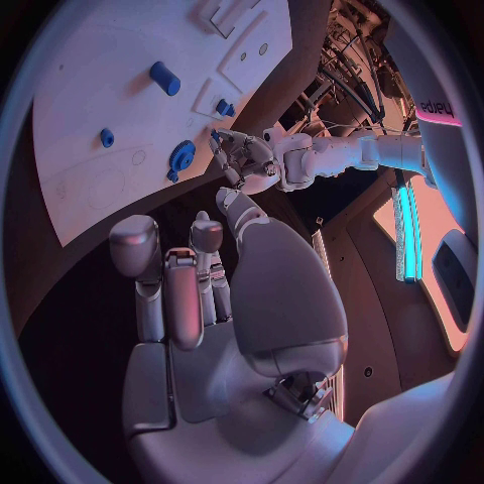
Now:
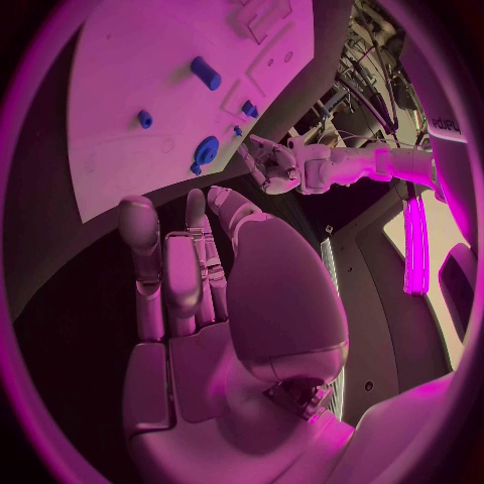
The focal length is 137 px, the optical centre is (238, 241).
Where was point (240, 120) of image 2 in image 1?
[215, 120]
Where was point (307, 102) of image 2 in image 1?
[289, 95]
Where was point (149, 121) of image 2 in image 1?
[111, 139]
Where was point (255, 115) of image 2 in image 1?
[232, 113]
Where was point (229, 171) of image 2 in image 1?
[211, 174]
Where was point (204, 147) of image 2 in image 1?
[178, 153]
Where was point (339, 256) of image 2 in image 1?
[330, 246]
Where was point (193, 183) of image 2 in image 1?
[172, 190]
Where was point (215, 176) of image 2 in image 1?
[196, 180]
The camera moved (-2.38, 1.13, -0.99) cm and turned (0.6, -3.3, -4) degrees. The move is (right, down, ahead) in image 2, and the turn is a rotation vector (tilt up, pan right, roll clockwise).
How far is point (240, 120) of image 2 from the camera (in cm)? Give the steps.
In image 1: (215, 120)
Lens distortion: too large to triangulate
Estimated depth ≈ 27.3 cm
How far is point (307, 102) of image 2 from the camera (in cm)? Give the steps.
In image 1: (289, 95)
Lens distortion: too large to triangulate
Estimated depth ≈ 43.6 cm
